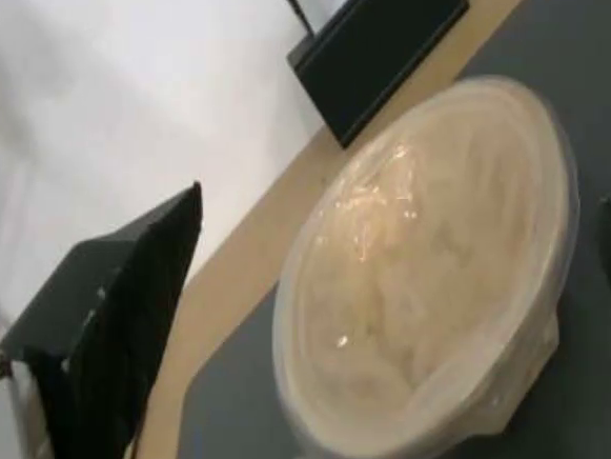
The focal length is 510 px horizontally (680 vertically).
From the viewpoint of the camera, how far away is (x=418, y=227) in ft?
0.960

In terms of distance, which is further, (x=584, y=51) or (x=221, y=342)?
(x=221, y=342)

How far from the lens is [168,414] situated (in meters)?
0.514

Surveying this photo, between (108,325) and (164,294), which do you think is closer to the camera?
(108,325)

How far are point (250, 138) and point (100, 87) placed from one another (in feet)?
0.661

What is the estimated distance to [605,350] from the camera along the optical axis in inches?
8.00

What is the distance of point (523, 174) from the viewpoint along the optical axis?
20.9 centimetres

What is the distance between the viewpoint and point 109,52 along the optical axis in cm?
69.4

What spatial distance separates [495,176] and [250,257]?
0.409 metres

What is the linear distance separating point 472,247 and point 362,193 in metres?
0.082

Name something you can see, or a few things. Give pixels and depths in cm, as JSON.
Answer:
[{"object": "beige pulp bowl", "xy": [426, 259], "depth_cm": 27.9}]

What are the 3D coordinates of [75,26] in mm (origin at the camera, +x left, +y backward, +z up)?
(294, -684, 196)

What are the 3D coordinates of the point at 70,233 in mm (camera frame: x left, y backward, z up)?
(322, -744, -4)

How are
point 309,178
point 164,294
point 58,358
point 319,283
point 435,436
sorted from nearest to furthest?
point 58,358
point 164,294
point 435,436
point 319,283
point 309,178

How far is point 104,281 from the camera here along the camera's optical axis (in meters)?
0.092

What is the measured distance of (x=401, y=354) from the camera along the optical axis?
0.250 meters

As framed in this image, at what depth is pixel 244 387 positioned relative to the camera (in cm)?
42.5

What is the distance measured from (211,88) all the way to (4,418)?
2.195 feet
